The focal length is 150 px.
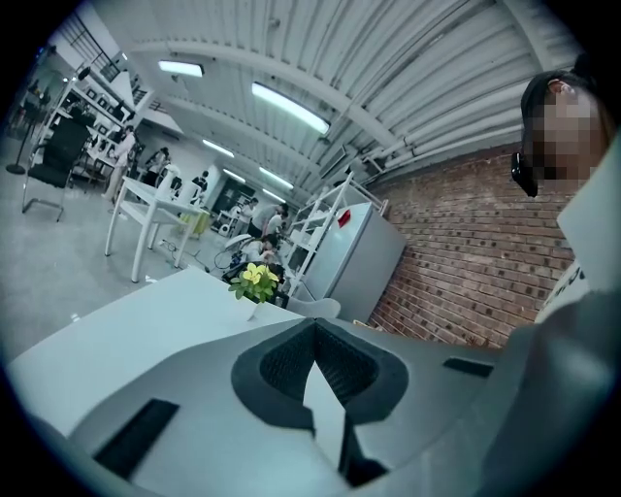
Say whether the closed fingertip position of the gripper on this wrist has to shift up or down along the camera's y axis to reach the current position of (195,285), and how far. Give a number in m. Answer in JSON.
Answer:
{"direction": "down", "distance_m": 0.065}

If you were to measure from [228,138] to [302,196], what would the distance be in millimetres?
2895

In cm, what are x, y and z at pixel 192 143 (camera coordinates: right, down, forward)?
(-418.4, -359.9, 359.9)

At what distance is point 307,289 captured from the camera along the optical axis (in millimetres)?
1274

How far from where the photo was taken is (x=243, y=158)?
12.707 ft

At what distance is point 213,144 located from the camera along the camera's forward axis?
3.36 metres

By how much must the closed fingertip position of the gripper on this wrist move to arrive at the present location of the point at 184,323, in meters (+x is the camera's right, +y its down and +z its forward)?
(-0.278, 0.110, 0.119)

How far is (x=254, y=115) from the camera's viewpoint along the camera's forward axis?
2.33 metres

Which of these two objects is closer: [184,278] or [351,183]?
[184,278]

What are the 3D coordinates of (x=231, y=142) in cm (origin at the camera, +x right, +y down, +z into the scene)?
(-248.0, -317.9, 357.2)

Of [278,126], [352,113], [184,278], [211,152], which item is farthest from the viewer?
[211,152]

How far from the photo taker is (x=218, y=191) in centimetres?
405.2

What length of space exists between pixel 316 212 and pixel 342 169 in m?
0.98

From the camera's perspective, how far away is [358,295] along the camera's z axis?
1104 millimetres

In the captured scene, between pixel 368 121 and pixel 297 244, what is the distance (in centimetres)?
204.1

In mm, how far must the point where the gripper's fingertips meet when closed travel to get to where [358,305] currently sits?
1152

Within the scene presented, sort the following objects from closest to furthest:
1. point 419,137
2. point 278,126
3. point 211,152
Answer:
point 419,137 < point 278,126 < point 211,152

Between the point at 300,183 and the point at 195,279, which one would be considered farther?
the point at 300,183

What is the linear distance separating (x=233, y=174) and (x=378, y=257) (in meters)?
4.75

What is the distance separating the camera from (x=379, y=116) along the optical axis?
144.1cm

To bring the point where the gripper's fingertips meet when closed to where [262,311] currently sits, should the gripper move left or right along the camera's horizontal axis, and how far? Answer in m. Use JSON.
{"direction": "left", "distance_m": 0.176}

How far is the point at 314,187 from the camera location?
420.7 centimetres

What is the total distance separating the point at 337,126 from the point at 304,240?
1938mm

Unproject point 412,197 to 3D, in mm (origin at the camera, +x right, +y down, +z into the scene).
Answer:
(1143, -560, 1445)

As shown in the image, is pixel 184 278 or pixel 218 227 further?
pixel 218 227

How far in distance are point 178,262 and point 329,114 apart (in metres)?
2.91

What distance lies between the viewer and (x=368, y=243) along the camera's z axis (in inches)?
42.11
